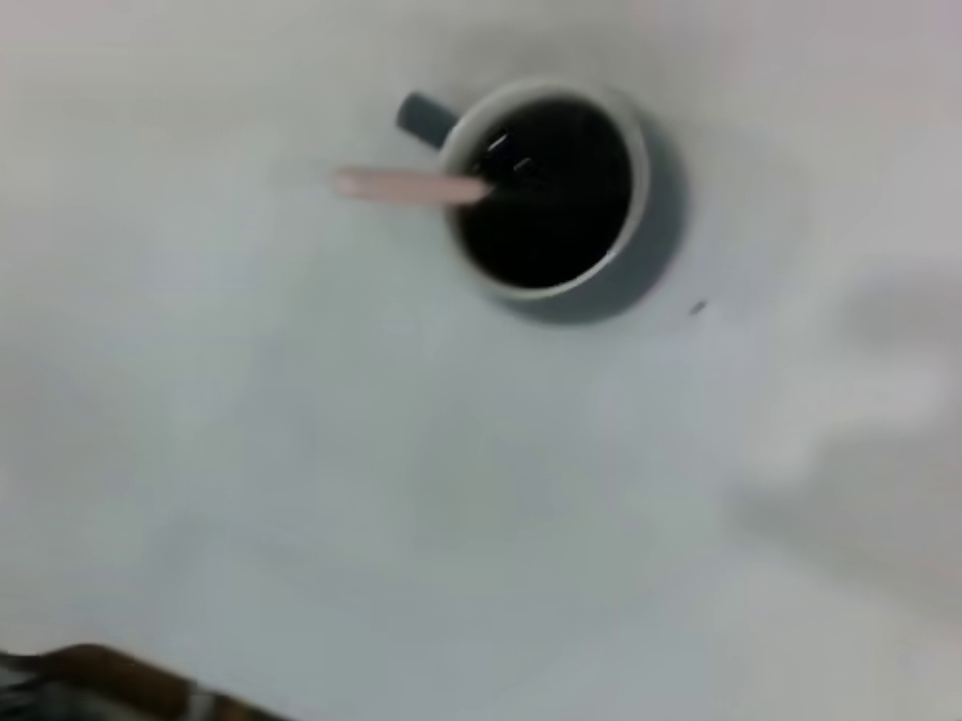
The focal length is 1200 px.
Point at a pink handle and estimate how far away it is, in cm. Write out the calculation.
Position in the image: (354, 182)
Edges: (334, 183), (488, 192)
Apparent size = √((488 - 334)² + (192 - 183)²) = 154 px
Real size ≈ 6.6 cm
Distance from the camera = focal length · real size / apparent size = 1200 · 6.6 / 154 = 51.4 cm
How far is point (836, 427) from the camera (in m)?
0.510
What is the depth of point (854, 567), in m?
0.512
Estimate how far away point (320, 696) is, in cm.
59.8
